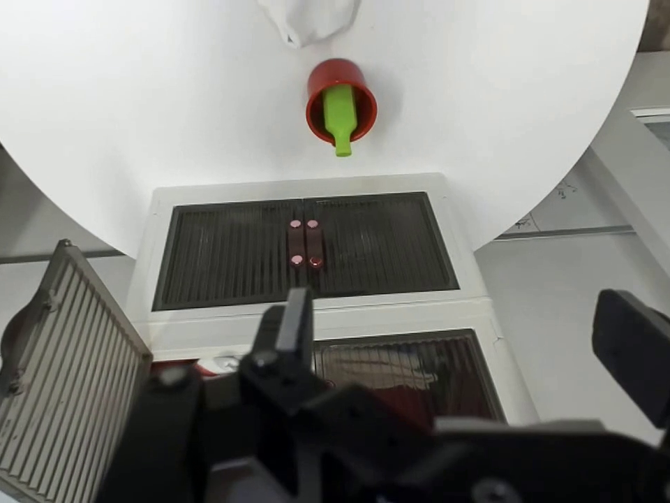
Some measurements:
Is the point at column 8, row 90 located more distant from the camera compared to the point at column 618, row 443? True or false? true
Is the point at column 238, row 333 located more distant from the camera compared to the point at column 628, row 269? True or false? false
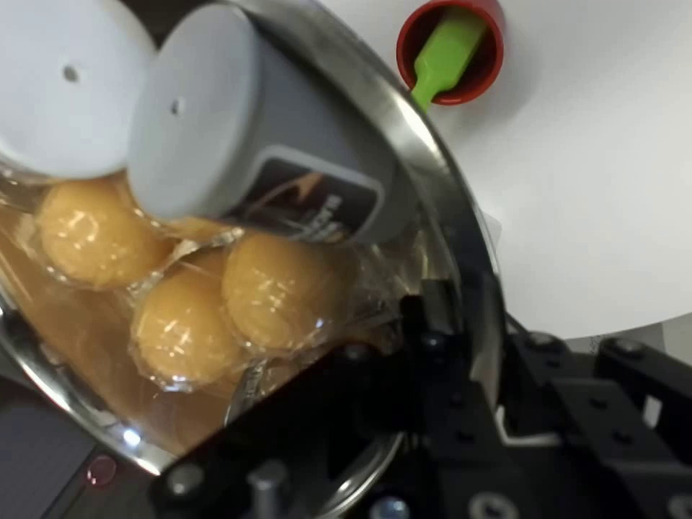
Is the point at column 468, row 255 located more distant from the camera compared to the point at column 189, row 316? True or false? false
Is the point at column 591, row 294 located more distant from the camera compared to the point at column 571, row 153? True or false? true
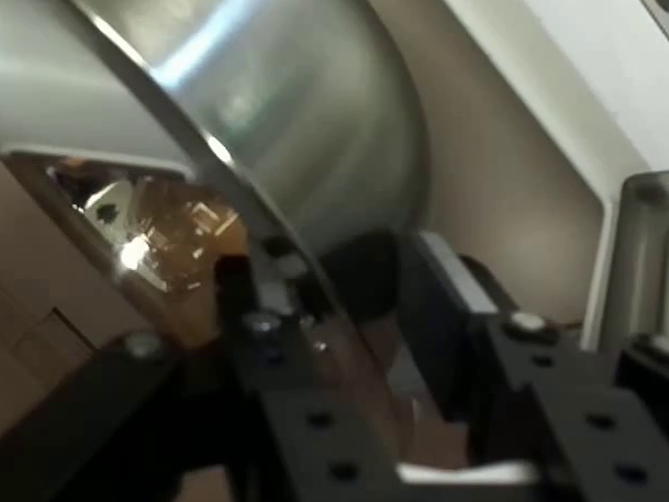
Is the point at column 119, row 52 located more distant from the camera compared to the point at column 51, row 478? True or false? true
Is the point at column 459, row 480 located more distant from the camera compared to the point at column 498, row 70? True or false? false
